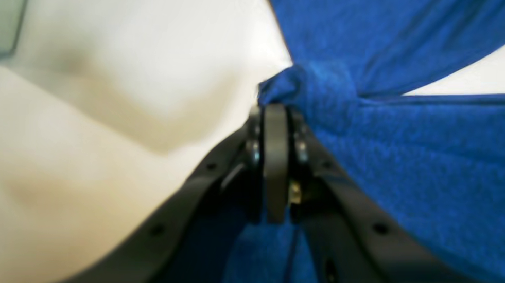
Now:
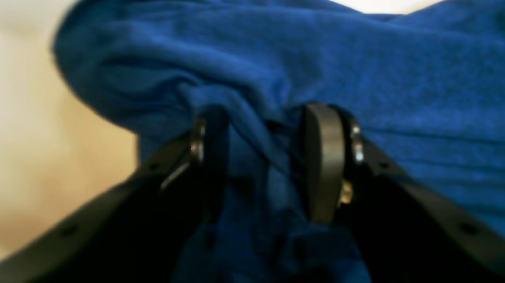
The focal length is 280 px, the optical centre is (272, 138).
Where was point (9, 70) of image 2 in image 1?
[130, 173]
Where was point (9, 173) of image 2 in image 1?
hidden
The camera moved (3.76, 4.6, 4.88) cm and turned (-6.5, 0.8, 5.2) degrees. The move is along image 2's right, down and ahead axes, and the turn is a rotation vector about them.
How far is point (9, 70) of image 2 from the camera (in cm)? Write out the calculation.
In image 1: (130, 173)
Lens distortion: small
Without the rotation = (130, 173) rotated by (6.5, -0.8, -5.2) degrees = (129, 154)
Parallax in x = 129 - 9 = 120 px
Pixels from centre = 129 - 272 = -143 px
Depth = (focal length × move right - pixels from centre × move ahead) / parallax = (280 × 3.76 - (-143) × 4.88) / 120 = (1052.8 - (-697.84)) / 120 = 1750.64 / 120 = 14.6 cm
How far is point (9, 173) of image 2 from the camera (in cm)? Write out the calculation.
In image 1: hidden, so can't triangulate
Estimated depth ≈ 13.6 cm
